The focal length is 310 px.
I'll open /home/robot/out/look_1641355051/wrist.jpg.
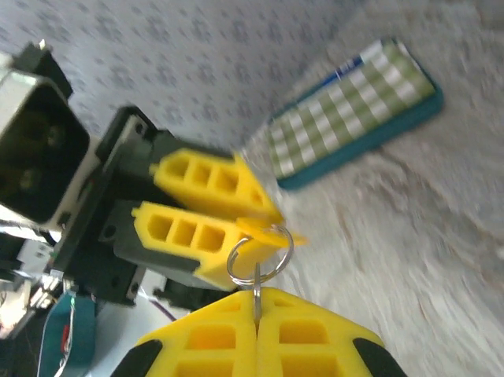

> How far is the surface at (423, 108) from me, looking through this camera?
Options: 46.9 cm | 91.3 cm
46.9 cm
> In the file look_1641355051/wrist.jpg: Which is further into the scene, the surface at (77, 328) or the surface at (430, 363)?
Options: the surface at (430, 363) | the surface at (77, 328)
the surface at (77, 328)
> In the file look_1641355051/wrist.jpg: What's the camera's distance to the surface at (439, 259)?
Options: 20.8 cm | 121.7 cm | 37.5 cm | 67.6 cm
37.5 cm
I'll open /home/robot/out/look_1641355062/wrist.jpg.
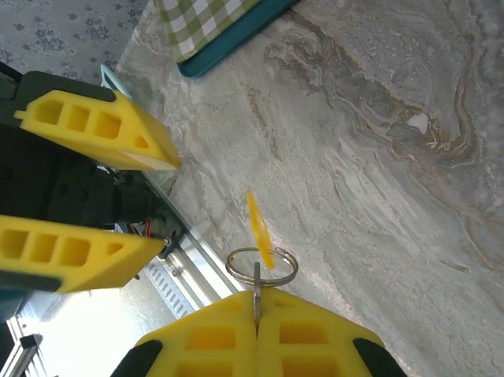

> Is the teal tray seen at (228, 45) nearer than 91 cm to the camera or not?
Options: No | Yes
Yes
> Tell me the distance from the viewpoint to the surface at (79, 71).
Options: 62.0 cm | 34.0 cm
62.0 cm
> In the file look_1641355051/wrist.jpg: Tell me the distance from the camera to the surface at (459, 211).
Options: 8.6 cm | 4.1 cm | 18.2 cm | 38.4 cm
38.4 cm
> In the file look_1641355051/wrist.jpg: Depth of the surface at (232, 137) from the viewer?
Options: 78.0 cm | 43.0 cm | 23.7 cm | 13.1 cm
78.0 cm
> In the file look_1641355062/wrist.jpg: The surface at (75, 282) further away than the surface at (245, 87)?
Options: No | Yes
No
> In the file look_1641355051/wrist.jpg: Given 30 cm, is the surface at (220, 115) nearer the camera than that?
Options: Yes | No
No
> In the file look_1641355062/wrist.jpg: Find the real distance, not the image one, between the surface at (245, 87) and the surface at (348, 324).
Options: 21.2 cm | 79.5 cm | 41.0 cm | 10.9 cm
41.0 cm
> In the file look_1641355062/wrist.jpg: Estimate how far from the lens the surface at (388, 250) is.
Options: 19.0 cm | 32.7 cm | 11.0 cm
32.7 cm
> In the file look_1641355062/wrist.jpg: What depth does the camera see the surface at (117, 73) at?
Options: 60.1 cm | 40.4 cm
60.1 cm
